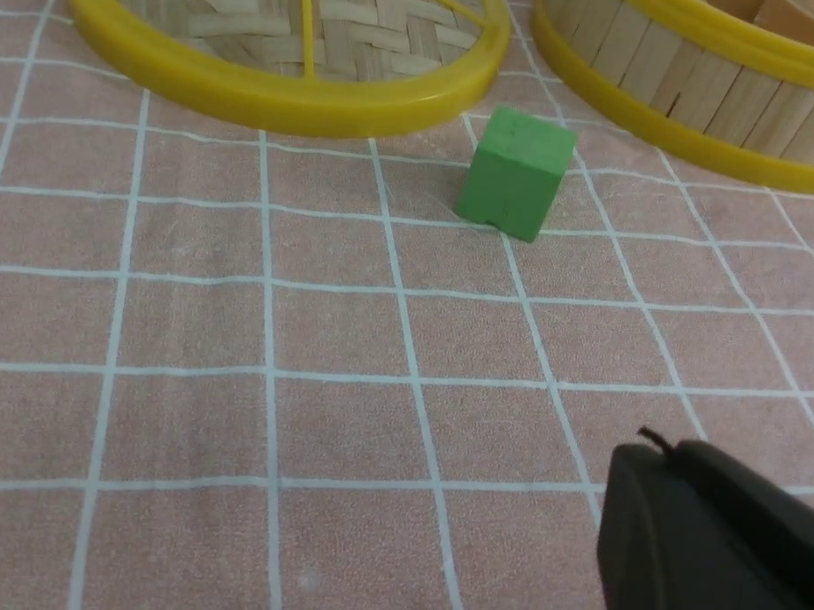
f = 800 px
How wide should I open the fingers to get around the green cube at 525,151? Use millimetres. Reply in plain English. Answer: A grasp on the green cube at 525,151 requires a jaw opening of about 34 millimetres.
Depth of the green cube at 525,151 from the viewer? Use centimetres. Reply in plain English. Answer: The green cube at 525,151 sits 30.8 centimetres from the camera.
